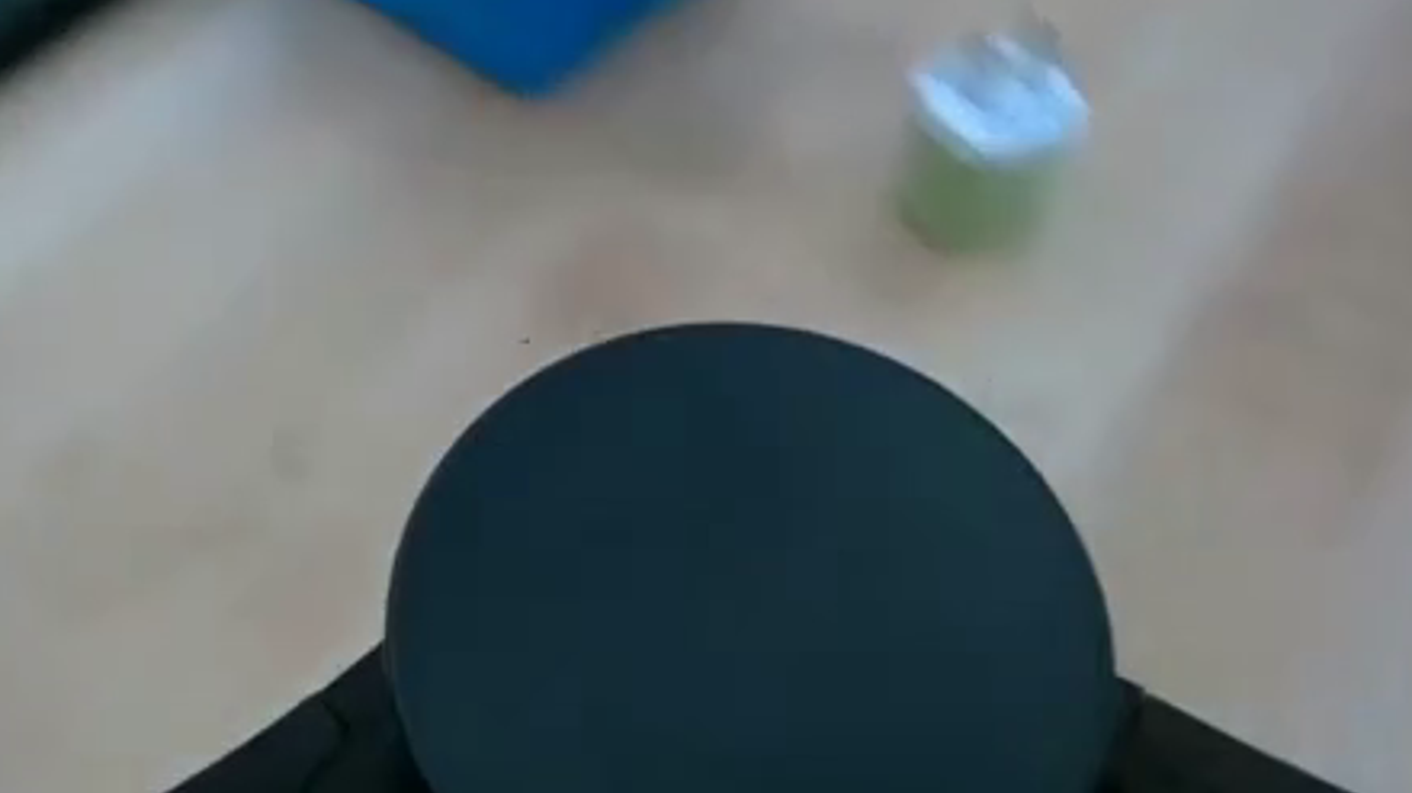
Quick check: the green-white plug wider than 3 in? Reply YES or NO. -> NO
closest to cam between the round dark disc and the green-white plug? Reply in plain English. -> Comparing the round dark disc with the green-white plug, the nearer to the camera is the round dark disc.
